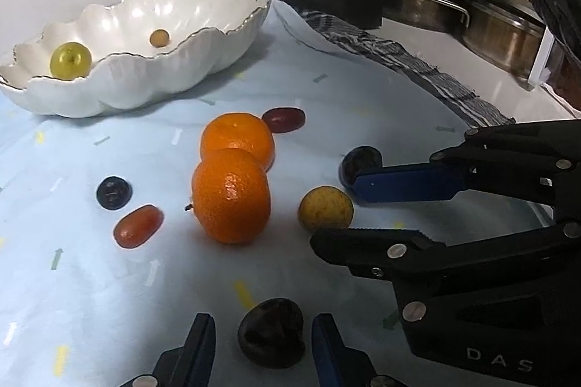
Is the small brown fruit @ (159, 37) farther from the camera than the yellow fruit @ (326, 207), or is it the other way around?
The small brown fruit, by depth.
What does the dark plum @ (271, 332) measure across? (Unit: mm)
That'd be about 26 millimetres.
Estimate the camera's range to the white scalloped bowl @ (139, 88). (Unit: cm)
Looks like 20.8 centimetres.
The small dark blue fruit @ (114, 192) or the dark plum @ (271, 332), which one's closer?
That's the dark plum.
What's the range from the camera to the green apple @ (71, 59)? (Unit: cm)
Somewhere near 26.0 centimetres.
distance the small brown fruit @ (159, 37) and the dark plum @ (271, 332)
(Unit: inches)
13.7 inches
